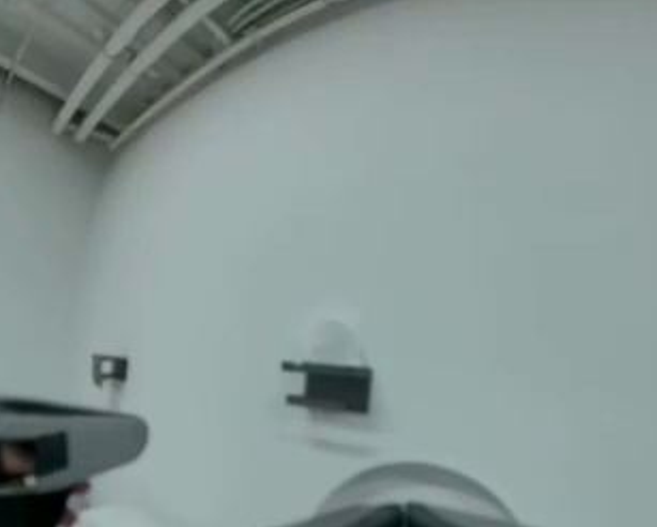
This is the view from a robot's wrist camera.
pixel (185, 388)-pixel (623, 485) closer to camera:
pixel (623, 485)
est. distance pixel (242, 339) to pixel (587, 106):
104.3 cm
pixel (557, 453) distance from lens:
38.0 cm
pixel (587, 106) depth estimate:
58.1 cm
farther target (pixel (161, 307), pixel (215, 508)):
pixel (161, 307)
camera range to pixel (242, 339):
89.1 cm
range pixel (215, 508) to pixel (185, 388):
38.9 cm
